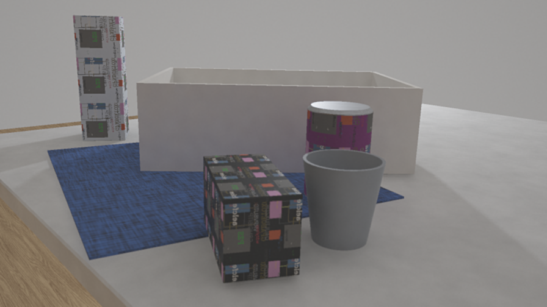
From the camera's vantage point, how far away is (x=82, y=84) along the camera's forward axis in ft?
2.625

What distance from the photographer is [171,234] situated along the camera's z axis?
0.455m

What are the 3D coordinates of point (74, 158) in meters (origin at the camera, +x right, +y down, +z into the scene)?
(-0.293, 0.008, 0.705)

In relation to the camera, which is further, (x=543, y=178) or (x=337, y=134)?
(x=543, y=178)

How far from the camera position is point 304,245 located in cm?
44.6

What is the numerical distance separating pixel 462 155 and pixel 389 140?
20.8 cm

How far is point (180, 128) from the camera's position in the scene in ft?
2.104

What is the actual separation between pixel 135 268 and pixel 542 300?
32.0cm

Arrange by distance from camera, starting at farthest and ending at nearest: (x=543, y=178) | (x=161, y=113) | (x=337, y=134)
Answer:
1. (x=543, y=178)
2. (x=161, y=113)
3. (x=337, y=134)

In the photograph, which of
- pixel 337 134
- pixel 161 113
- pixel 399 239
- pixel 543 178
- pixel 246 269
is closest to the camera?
pixel 246 269

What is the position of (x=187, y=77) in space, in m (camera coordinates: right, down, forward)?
(-0.158, -0.139, 0.874)

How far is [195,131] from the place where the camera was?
2.111 ft

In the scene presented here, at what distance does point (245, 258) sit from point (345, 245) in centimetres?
10.9

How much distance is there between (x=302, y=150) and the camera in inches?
25.83

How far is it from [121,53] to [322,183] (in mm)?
527

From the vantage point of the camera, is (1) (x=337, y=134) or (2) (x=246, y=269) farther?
(1) (x=337, y=134)

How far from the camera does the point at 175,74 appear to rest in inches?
34.31

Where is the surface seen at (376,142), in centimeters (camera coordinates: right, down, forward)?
(14.2, -1.6, 65.7)

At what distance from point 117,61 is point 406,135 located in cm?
48.4

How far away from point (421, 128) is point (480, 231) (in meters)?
0.550

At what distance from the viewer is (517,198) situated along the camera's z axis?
59.0 centimetres

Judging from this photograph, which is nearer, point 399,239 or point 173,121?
point 399,239

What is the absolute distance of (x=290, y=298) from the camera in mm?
357
